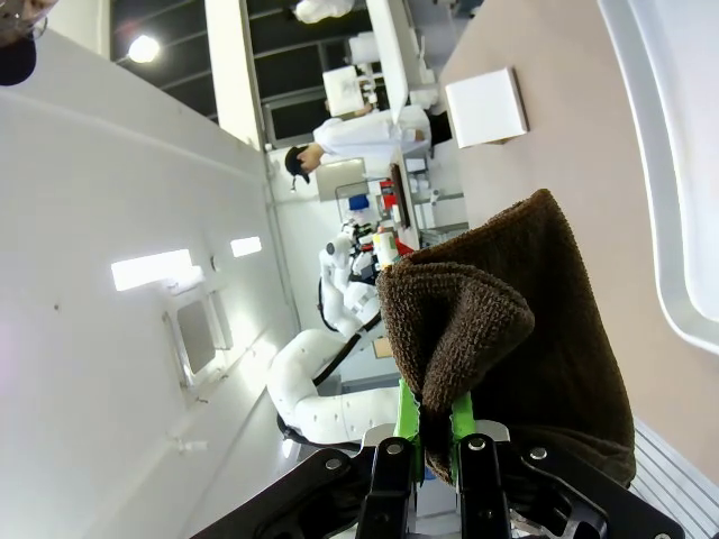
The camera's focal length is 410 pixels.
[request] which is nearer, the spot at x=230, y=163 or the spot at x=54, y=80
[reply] the spot at x=54, y=80
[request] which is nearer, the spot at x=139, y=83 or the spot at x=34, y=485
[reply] the spot at x=34, y=485
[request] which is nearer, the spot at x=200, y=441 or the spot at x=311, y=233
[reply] the spot at x=200, y=441
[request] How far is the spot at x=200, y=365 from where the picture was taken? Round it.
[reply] 10 feet
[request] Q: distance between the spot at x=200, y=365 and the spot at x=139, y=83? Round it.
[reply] 8 feet
